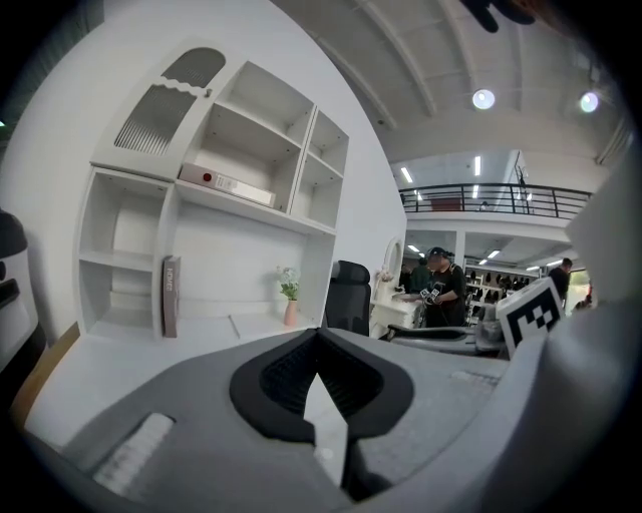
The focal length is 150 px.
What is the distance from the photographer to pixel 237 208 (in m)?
0.55

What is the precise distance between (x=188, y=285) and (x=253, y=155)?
696mm

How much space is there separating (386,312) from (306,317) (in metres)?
1.10

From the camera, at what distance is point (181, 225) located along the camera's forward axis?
50.2 centimetres

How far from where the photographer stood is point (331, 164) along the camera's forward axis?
86.3 centimetres

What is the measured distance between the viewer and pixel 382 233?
1724mm

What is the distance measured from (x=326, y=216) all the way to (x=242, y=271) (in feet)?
1.75

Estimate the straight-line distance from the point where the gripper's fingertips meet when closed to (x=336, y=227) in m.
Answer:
0.70

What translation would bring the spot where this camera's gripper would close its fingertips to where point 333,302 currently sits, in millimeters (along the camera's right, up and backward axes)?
(84, -287, -927)

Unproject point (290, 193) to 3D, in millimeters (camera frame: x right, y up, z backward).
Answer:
(-121, 243, -578)

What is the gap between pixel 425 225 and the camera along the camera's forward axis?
145.51 inches

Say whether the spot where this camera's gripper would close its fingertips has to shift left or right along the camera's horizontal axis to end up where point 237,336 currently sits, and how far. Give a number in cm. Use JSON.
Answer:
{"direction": "left", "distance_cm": 34.3}

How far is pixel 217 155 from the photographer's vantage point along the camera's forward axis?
54.5 centimetres

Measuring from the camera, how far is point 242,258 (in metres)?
0.71

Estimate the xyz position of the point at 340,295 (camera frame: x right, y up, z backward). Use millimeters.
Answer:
(149, -305, -1095)

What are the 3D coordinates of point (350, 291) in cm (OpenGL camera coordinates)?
(23.9, -29.5, -117.1)

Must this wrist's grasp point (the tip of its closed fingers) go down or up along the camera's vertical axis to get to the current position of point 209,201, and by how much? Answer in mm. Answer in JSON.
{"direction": "up", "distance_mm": 255}

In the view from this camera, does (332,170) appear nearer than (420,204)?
Yes

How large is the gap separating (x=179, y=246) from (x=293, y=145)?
2.154 feet

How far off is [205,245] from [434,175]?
603.3 centimetres

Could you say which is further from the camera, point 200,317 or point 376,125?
point 376,125

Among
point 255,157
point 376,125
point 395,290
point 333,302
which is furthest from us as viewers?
point 376,125

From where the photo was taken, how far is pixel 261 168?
27.63 inches

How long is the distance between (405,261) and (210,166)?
4.97 metres

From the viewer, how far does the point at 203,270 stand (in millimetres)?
585

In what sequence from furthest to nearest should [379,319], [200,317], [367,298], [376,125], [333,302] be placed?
[376,125]
[379,319]
[367,298]
[333,302]
[200,317]

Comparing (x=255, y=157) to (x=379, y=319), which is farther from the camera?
(x=379, y=319)
